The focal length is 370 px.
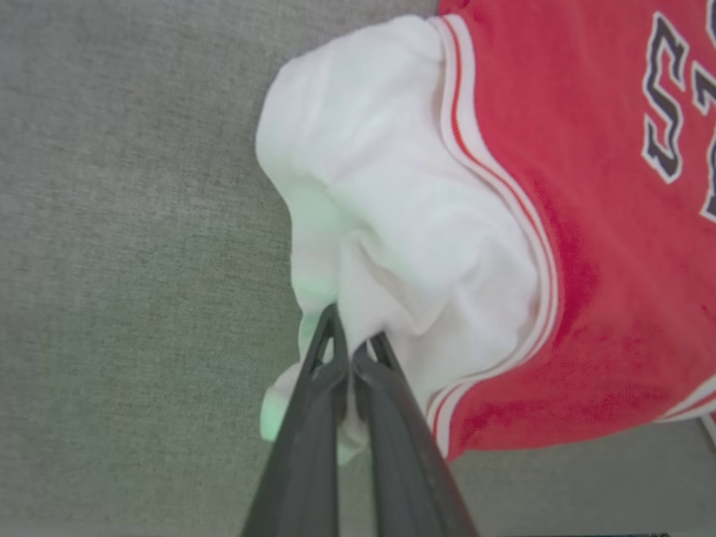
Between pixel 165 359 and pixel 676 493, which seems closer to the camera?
pixel 165 359

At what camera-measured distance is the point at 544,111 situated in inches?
5.35

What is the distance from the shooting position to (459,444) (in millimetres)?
133

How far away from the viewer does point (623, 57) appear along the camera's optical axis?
14.4cm

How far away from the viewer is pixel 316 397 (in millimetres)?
69

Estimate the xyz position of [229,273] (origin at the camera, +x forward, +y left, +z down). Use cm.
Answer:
(12.2, 4.3, 0.2)

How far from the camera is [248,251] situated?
122 mm

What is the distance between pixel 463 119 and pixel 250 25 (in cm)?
7.6

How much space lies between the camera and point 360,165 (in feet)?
0.328

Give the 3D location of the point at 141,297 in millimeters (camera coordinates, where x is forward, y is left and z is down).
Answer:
(117, 70, 10)

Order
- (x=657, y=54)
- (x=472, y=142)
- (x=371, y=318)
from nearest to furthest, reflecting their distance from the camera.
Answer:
(x=371, y=318)
(x=472, y=142)
(x=657, y=54)

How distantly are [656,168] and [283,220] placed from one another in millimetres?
154

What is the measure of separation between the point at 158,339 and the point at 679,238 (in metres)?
0.210

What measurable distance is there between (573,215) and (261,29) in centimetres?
12.8

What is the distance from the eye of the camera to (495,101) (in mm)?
127

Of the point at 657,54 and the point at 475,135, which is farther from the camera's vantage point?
the point at 657,54

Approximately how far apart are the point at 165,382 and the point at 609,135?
7.44 inches

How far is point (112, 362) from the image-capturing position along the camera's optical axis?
0.384 feet

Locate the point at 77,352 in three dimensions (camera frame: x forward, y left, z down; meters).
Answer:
(0.114, 0.090, 0.027)

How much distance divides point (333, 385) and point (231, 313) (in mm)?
63

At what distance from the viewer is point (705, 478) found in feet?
0.585

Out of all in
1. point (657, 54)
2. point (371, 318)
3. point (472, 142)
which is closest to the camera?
point (371, 318)

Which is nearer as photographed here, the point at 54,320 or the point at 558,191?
the point at 54,320
